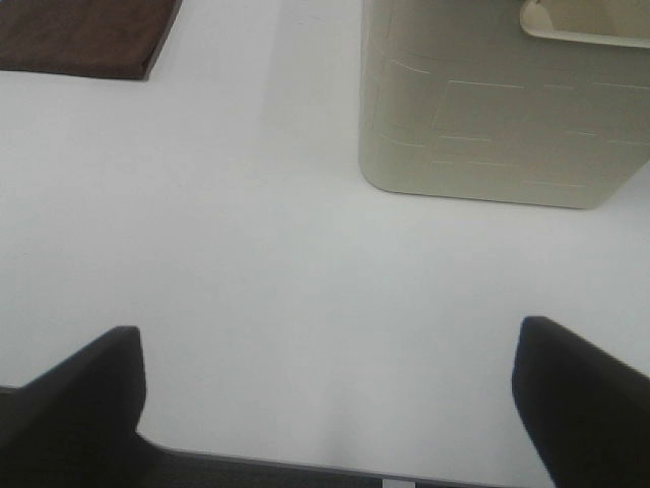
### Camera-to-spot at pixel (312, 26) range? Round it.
I'd estimate 55 centimeters.

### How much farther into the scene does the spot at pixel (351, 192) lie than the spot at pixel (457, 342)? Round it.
Around 7 centimeters, I think.

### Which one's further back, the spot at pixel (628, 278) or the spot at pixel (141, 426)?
The farther one is the spot at pixel (628, 278).

